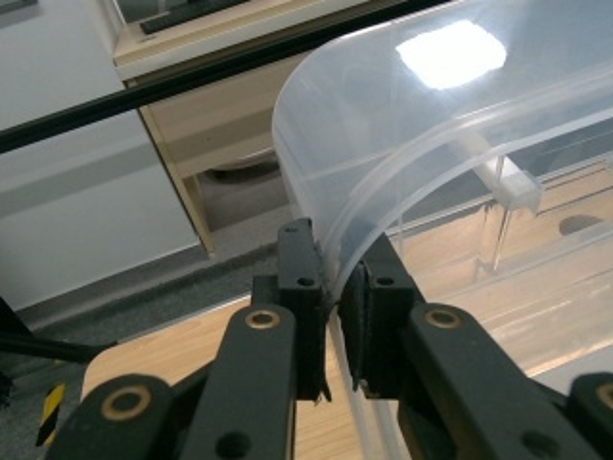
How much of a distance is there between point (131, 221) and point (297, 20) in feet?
2.729

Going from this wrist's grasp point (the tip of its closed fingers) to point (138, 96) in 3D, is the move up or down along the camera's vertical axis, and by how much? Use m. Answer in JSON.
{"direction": "up", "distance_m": 0.300}

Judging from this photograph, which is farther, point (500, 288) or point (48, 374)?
point (48, 374)

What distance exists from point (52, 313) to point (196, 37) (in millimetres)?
1072

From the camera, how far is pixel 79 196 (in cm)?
127.3

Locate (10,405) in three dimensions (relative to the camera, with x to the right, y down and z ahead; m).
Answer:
(-0.884, 0.524, 1.185)

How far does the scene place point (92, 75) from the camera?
1120 mm

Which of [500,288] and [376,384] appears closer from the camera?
[376,384]

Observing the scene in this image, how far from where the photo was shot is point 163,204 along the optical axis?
1.377 m

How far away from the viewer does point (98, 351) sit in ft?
4.110

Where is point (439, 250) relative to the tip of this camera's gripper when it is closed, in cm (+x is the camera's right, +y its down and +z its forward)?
(6.6, 0.3, 10.8)

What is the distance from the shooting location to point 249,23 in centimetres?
118.2

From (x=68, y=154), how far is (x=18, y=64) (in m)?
0.264

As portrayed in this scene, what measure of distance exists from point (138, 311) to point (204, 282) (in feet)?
0.790

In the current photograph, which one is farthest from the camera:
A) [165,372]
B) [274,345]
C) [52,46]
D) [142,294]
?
[142,294]

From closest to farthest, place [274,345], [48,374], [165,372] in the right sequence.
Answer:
1. [274,345]
2. [165,372]
3. [48,374]

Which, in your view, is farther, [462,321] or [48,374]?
[48,374]

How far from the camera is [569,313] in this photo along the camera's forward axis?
243mm

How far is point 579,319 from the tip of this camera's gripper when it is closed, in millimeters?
204

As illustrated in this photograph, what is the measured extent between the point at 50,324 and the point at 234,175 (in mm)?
1019

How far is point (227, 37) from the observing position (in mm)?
1175

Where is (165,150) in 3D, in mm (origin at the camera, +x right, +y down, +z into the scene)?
(-452, -254, 1306)

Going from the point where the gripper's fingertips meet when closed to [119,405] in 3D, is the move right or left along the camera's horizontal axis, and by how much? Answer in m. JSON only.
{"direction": "left", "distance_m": 0.029}

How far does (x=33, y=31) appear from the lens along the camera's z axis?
102.8cm

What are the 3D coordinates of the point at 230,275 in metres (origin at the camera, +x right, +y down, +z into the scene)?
(-0.268, 0.158, 1.453)

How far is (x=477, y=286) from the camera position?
9.15 inches

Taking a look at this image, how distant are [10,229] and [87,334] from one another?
1.377ft
